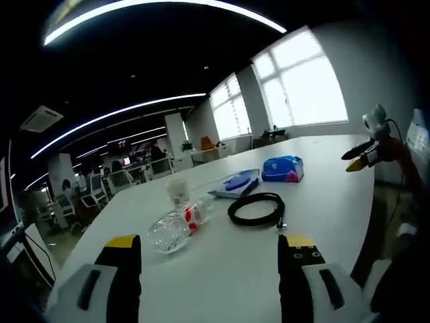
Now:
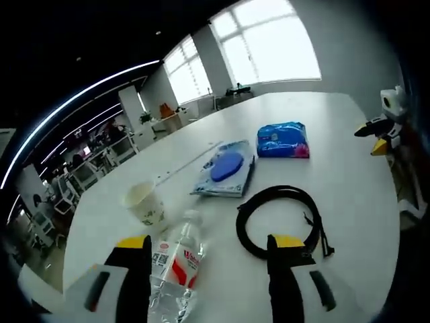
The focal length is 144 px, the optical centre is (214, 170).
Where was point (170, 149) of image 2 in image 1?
[203, 172]
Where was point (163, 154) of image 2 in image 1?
[197, 175]
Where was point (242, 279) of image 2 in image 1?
[221, 234]
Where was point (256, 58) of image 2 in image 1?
[292, 102]
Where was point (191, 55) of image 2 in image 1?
[234, 93]
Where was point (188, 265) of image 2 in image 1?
[193, 214]
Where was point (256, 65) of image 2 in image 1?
[291, 109]
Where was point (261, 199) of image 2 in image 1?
[252, 199]
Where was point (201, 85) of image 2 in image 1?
[241, 124]
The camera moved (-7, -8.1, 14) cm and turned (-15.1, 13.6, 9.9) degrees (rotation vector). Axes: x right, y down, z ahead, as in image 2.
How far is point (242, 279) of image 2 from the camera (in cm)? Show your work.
Same point in image 1: (221, 234)
Lens distortion: too large to triangulate
Depth ≈ 13.5 cm
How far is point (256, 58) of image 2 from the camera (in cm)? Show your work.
Same point in image 1: (292, 102)
Lens distortion: too large to triangulate
Depth ≈ 202.8 cm
